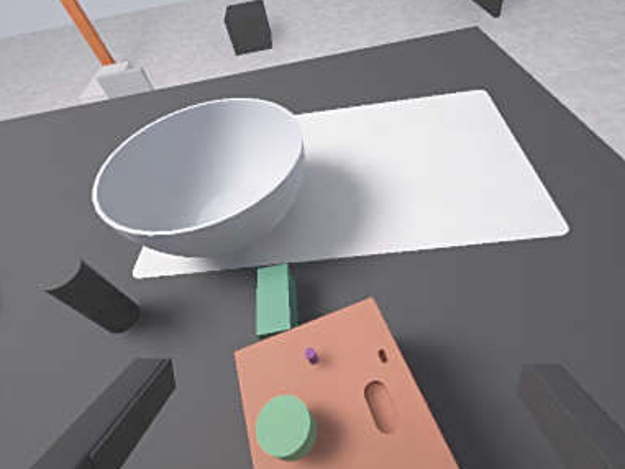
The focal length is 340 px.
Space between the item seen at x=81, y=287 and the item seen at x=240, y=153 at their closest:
3.1 centimetres
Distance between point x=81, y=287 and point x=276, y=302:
14.0 centimetres
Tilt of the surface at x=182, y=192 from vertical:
46°
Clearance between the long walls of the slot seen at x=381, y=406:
1.2 centimetres
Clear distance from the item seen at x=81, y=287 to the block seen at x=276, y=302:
11.6 centimetres
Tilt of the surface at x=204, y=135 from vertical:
20°
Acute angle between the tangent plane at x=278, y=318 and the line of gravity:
90°
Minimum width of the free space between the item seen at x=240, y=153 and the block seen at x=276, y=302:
2.5 centimetres
